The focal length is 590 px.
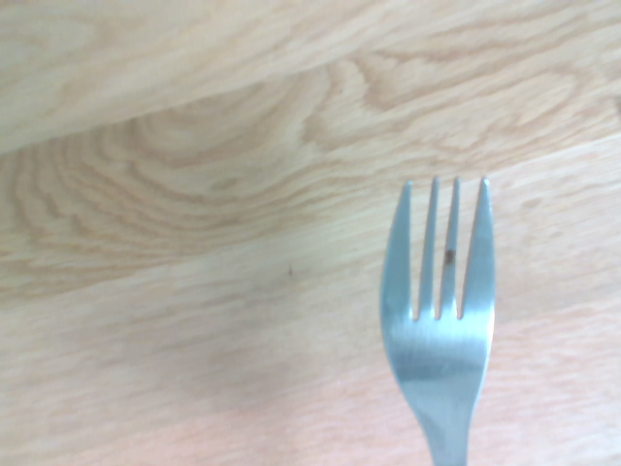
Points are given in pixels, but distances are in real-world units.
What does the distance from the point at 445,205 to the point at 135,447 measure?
0.127 m

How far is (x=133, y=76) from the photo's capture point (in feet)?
0.653

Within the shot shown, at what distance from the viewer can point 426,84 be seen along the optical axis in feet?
0.653

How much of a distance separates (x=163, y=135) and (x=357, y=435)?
0.117m

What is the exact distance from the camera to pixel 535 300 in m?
0.194

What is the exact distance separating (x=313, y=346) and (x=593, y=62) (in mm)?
134

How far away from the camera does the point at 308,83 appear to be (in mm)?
198

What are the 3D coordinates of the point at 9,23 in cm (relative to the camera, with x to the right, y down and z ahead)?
(-10.3, -6.9, 20.1)

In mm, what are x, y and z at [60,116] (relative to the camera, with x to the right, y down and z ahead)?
(-84, -37, 198)

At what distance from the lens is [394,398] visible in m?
0.191

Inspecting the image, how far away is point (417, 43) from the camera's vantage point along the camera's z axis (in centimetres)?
20.1

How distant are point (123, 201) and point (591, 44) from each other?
0.166 metres

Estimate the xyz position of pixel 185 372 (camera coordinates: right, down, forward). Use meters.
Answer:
(-0.041, 0.047, 0.191)

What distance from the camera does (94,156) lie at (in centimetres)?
19.6

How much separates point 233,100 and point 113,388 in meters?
0.102

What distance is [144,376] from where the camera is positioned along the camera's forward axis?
7.51 inches

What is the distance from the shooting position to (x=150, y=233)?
0.194 metres

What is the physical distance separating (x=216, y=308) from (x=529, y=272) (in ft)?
0.338
